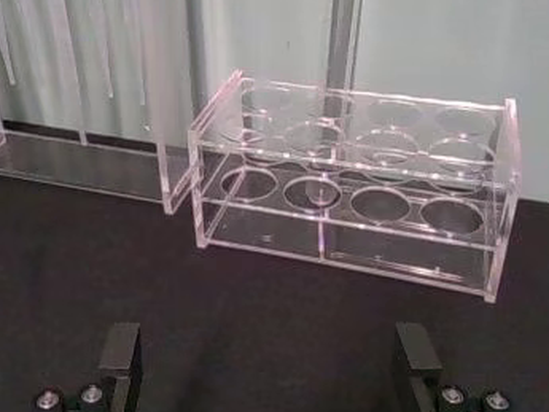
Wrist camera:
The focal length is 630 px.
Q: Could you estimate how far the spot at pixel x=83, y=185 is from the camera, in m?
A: About 0.386 m.
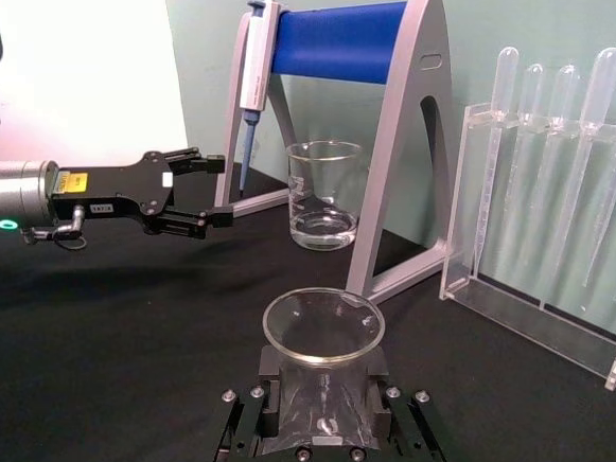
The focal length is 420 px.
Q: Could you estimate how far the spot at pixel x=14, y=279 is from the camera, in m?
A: About 0.458 m.
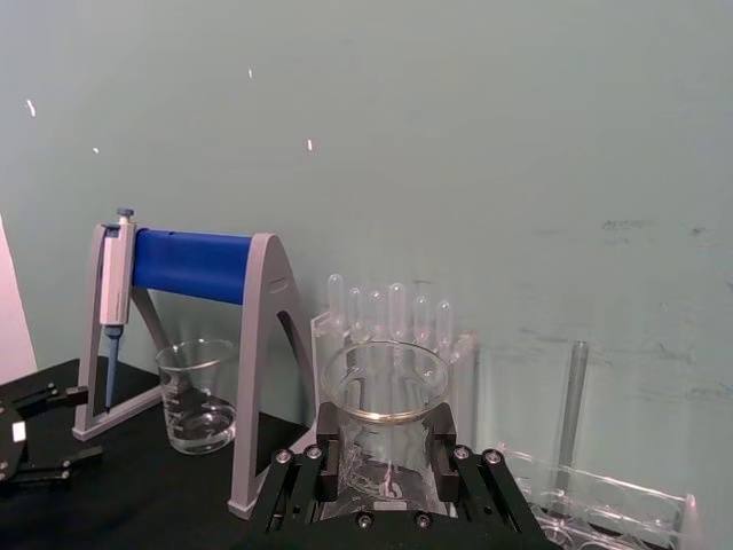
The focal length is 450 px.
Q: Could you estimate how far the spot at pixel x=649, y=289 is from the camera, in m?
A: About 0.350 m.
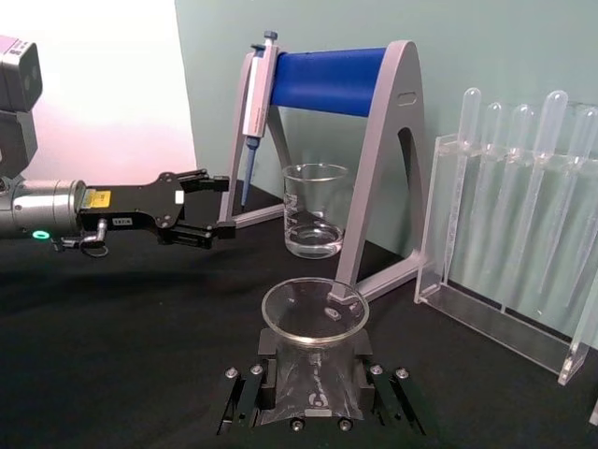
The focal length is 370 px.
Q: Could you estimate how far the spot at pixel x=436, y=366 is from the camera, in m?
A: About 0.327 m.
